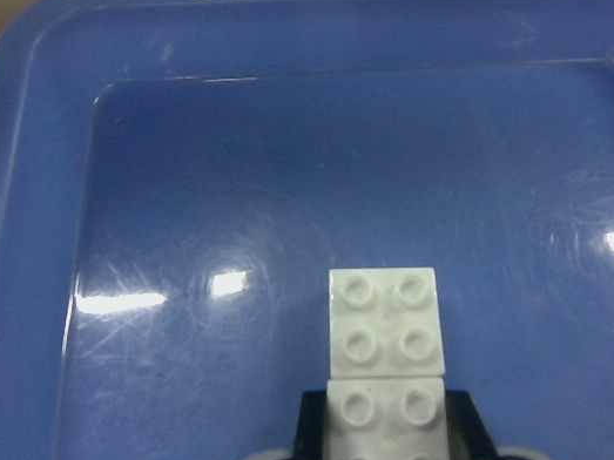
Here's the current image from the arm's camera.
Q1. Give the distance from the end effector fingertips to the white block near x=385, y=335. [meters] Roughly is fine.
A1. 0.03 m.

